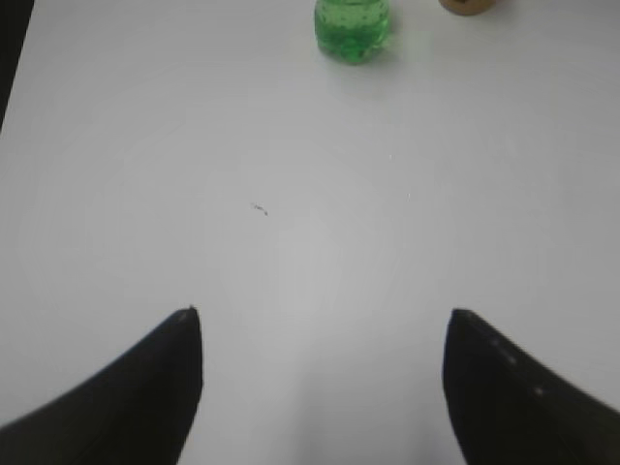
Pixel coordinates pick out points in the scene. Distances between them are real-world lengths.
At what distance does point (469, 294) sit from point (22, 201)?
327 millimetres

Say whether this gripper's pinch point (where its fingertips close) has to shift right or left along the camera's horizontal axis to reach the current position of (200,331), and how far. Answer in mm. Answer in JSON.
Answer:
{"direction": "left", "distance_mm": 30}

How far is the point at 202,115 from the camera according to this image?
0.372 m

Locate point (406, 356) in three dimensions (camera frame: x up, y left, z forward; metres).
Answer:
(-0.087, -0.059, 0.302)

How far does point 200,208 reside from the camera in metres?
0.346

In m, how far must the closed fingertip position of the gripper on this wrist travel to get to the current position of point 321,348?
0.194

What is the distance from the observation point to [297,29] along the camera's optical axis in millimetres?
395

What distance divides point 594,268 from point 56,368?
0.357m

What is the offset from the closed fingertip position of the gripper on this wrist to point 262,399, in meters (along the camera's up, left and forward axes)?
(-0.080, 0.034, 0.179)

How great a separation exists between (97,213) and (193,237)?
7.5 centimetres

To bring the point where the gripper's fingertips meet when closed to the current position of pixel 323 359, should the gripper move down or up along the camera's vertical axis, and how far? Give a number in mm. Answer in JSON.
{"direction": "down", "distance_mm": 58}

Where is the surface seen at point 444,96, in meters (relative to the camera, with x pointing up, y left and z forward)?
(0.094, -0.100, 0.365)

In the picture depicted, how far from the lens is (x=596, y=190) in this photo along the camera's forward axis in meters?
0.332

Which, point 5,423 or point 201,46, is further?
point 201,46

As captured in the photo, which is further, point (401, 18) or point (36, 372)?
point (401, 18)

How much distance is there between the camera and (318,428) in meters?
0.292

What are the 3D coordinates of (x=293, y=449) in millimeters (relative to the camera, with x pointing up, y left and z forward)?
(-139, 12, 289)

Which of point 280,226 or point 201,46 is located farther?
point 201,46

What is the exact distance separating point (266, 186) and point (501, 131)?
17.7 centimetres

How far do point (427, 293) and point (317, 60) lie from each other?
0.203 m

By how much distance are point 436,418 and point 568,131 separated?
0.731 feet

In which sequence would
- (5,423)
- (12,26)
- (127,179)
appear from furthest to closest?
(12,26) > (127,179) > (5,423)

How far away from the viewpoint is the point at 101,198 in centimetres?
35.3

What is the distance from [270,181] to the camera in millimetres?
350

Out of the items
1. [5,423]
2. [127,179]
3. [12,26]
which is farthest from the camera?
[12,26]

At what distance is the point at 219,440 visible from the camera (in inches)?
11.53

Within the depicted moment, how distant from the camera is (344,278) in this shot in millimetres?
322
